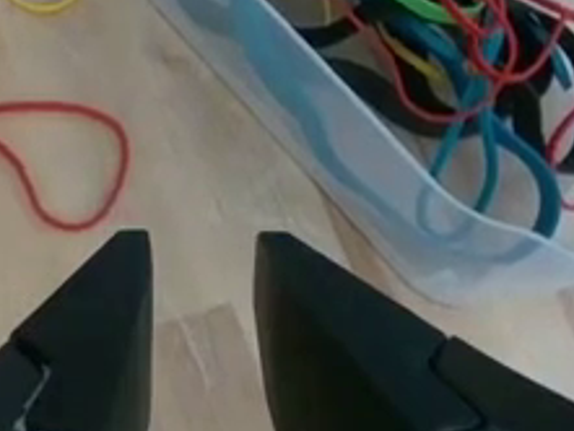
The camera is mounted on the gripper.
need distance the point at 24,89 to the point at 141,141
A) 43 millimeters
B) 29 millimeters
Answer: A) 43 millimeters
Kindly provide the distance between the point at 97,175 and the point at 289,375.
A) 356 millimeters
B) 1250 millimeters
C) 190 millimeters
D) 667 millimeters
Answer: C) 190 millimeters
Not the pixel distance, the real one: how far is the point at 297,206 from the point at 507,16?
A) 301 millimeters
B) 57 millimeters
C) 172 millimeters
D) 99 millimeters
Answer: D) 99 millimeters
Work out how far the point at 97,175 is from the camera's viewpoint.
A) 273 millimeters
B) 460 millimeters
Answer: A) 273 millimeters
